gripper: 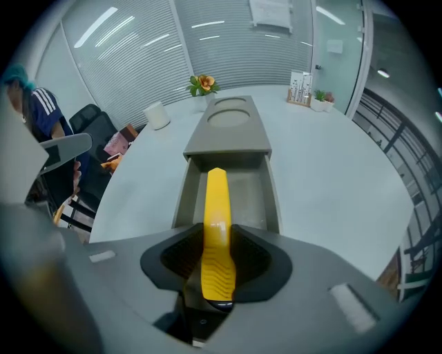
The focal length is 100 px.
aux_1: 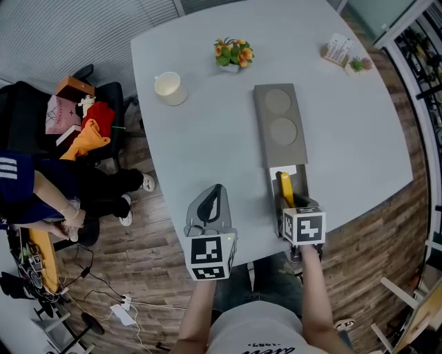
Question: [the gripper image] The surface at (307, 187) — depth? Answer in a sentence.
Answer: The surface at (307, 187) sits 14.1 cm from the camera.

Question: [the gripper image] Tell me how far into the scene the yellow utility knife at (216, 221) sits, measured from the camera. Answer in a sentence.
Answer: The depth of the yellow utility knife at (216, 221) is 10.8 cm.

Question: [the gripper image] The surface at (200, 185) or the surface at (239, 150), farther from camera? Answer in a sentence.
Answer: Measured from the camera, the farther of the surface at (200, 185) and the surface at (239, 150) is the surface at (200, 185).

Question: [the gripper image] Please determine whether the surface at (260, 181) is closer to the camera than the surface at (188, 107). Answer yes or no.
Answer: Yes.

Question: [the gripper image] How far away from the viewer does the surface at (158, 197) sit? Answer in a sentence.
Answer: The surface at (158, 197) has a depth from the camera of 18.0 cm.

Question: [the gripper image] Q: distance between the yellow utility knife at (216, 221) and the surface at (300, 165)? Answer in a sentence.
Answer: In the real scene, the yellow utility knife at (216, 221) and the surface at (300, 165) are separated by 17.7 cm, point to point.

